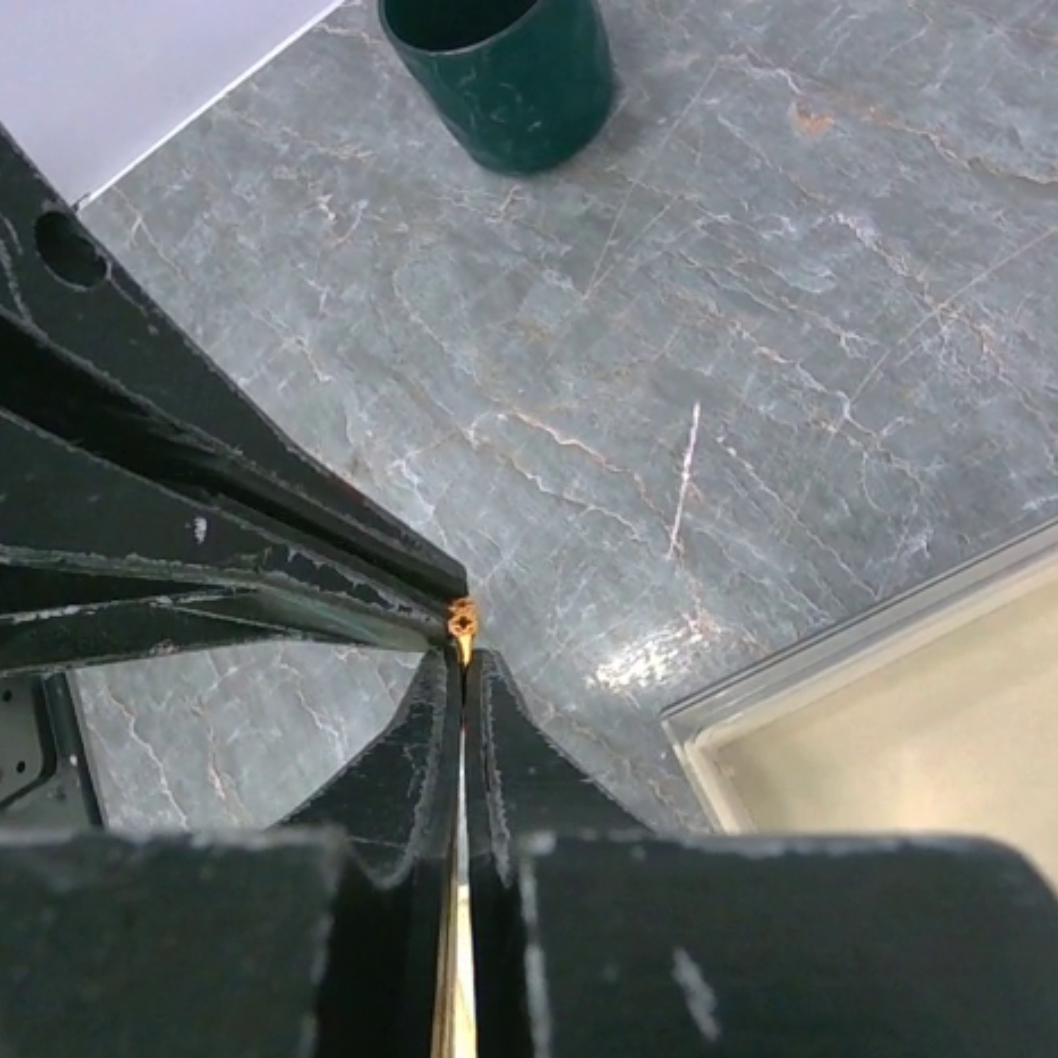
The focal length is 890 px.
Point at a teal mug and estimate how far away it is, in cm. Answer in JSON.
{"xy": [515, 73], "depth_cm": 37.1}
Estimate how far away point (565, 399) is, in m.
0.389
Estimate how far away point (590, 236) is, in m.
0.407
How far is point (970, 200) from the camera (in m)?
0.343
